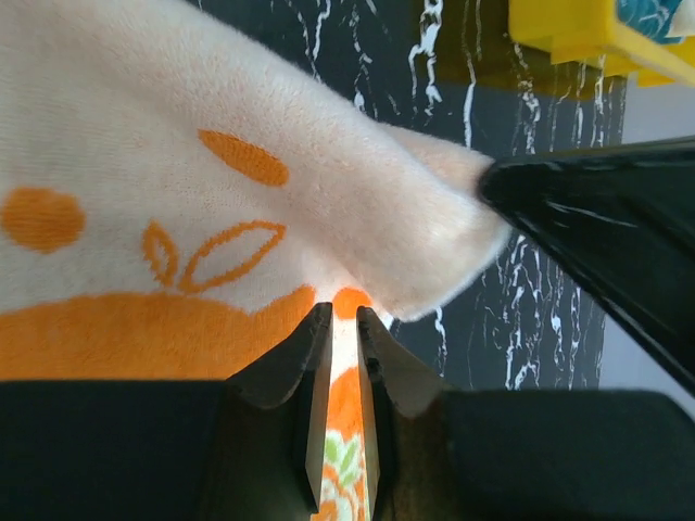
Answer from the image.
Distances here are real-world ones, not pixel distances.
(1) Measure how far the spot at pixel (414, 83) and the spot at pixel (654, 267) are from each other. Round it.
Solution: approximately 15cm
(2) What's the camera depth reading for the spot at pixel (445, 369)? Round it.
Solution: approximately 27cm
(3) Estimate depth: the spot at pixel (303, 148). Round it.
Solution: approximately 12cm
(4) From where the camera stands, is the spot at pixel (576, 334) or the spot at pixel (258, 21) closer?
Solution: the spot at pixel (258, 21)
(5) Assess if the spot at pixel (654, 267) is at a larger distance from the camera than the spot at pixel (414, 83). Reply YES or NO.
Solution: NO
(6) Depth reading at the spot at pixel (645, 468)? Round it.
Solution: approximately 3cm
